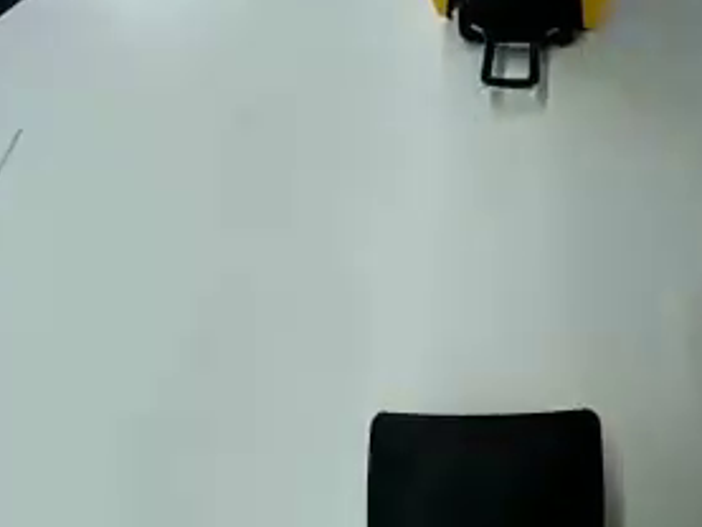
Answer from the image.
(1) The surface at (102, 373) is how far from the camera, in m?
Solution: 0.184 meters
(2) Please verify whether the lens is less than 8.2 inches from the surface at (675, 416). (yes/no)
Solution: yes
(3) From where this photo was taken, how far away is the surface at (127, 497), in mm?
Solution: 155 millimeters
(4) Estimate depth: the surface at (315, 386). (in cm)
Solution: 15.4 centimeters
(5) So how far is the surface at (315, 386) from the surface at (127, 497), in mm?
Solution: 75 millimeters
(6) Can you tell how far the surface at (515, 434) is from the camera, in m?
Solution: 0.099 meters
